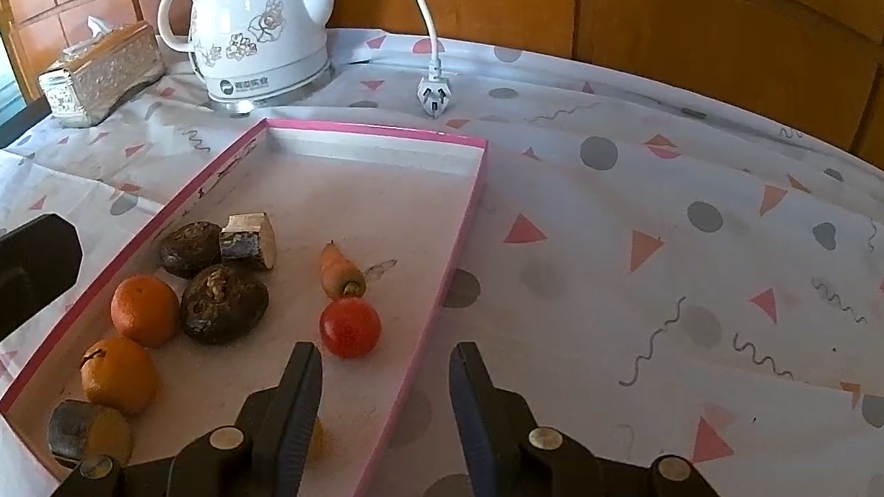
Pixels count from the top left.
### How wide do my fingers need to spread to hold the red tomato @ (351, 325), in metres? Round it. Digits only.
0.03

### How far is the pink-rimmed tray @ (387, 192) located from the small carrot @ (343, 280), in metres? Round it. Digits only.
0.10

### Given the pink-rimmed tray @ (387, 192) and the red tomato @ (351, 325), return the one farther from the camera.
pink-rimmed tray

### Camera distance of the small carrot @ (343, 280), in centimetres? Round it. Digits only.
22

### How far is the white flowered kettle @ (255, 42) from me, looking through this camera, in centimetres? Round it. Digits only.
40

